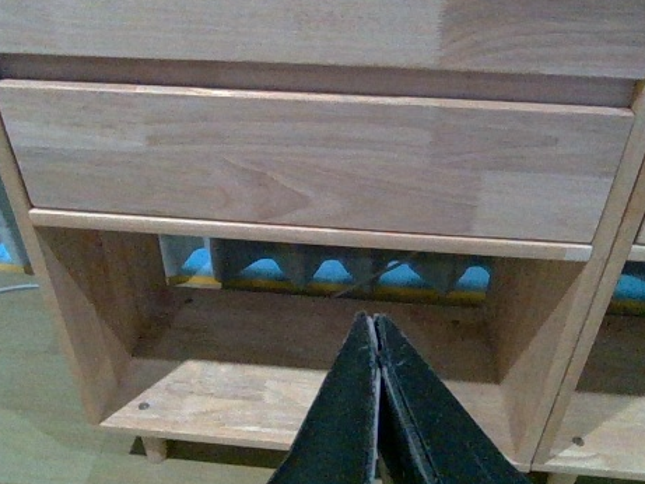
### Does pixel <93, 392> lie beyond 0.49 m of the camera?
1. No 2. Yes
2. Yes

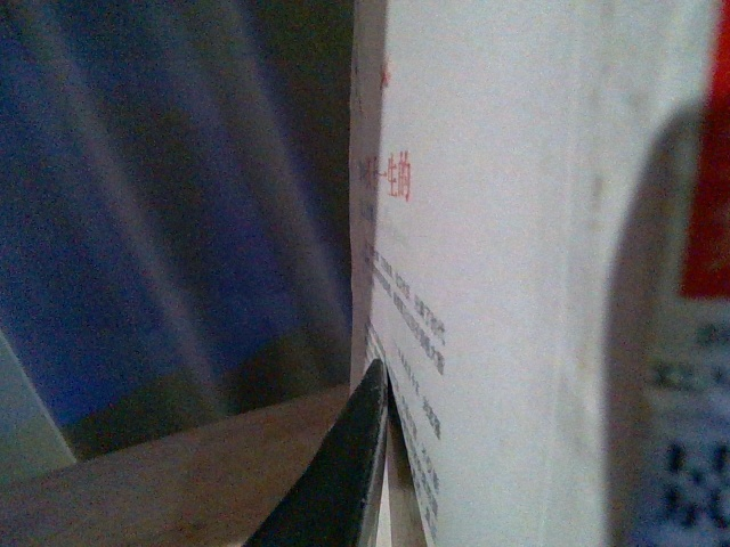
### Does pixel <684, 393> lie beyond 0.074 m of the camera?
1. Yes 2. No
2. No

